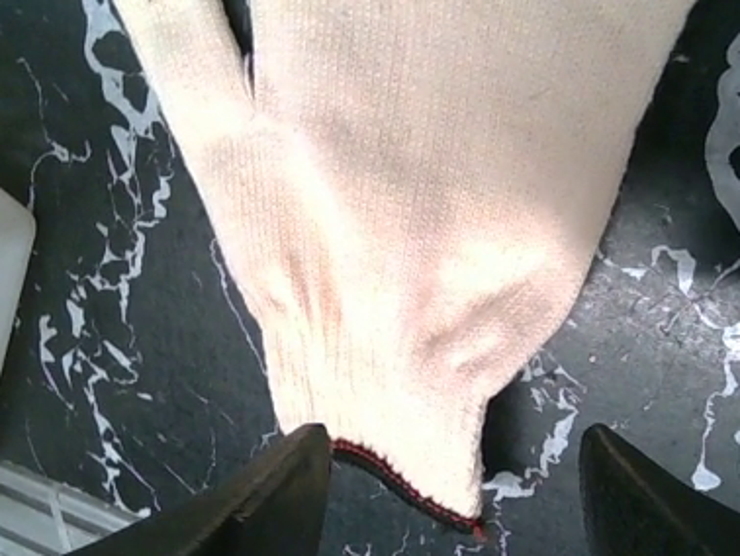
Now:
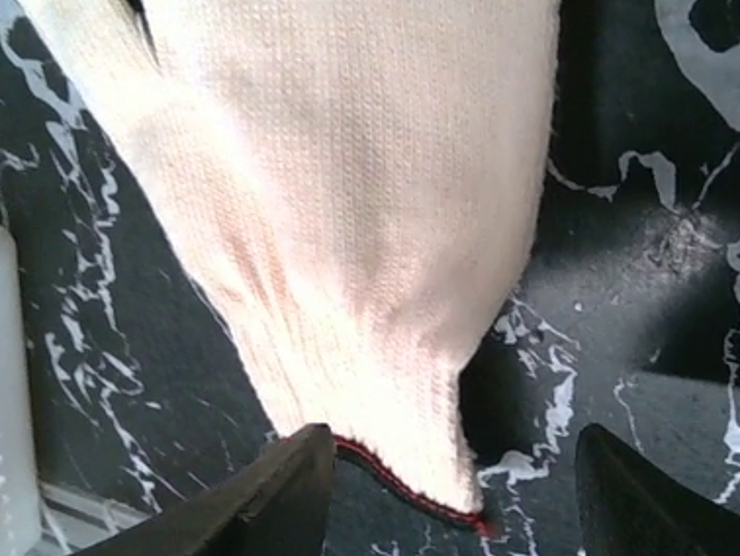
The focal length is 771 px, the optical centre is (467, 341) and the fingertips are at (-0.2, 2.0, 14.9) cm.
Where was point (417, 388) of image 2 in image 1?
[450, 407]
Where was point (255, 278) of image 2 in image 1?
[304, 294]
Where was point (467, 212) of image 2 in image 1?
[519, 269]
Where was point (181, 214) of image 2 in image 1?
[243, 228]
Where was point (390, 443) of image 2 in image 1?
[405, 452]
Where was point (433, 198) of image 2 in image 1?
[490, 252]
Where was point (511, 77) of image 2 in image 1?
[586, 172]
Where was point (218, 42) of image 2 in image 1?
[326, 93]
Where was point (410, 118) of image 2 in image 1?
[485, 185]
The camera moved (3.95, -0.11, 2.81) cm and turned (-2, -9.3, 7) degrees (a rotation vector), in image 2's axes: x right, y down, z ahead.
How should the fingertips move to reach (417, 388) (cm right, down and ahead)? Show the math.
Same point in image 1: (450, 407)
Lens distortion: small
With the camera's turn undone = (450, 407) rotated by (2, 9.3, -7) degrees = (582, 374)
Shift in x = 582 - 417 = 165 px
Pixels from centre = 582 - 467 = 115 px
Depth = (focal length × move right - pixels from centre × move ahead) / shift = (771 × 3.95 - 115 × 2.81) / 165 = (3045.45 - 323.15) / 165 = 2722.3 / 165 = 16.5 cm
Right of the camera = (x - centre x) × depth / focal length = (417 - 467) × 16.5 / 771 = -1.1 cm
Down from the camera = (y - centre y) × depth / focal length = (388 - 341) × 16.5 / 771 = 1.0 cm
Offset = (right, down, depth) - fingertips = (-1.1, 1.0, 16.5) - (-0.2, 2.0, 14.9) = (-0.9, -1.0, 1.6) cm
Would the fingertips close on that exact spot? no
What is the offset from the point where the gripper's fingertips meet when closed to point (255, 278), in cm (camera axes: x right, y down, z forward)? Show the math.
Same point in image 1: (304, 294)
Lens distortion: small
With the camera's turn undone = (304, 294) rotated by (2, 9.3, -7) degrees = (425, 281)
Shift in x = 425 - 255 = 170 px
Pixels from centre = 425 - 467 = -42 px
Depth = (focal length × move right - pixels from centre × move ahead) / shift = (771 × 3.95 - (-42) × 2.81) / 170 = (3045.45 - (-118.02)) / 170 = 3163.47 / 170 = 18.6 cm
Right of the camera = (x - centre x) × depth / focal length = (255 - 467) × 18.6 / 771 = -5.1 cm
Down from the camera = (y - centre y) × depth / focal length = (278 - 341) × 18.6 / 771 = -1.5 cm
Offset = (right, down, depth) - fingertips = (-5.1, -1.5, 18.6) - (-0.2, 2.0, 14.9) = (-4.9, -3.5, 3.7) cm
Would the fingertips close on that exact spot? no
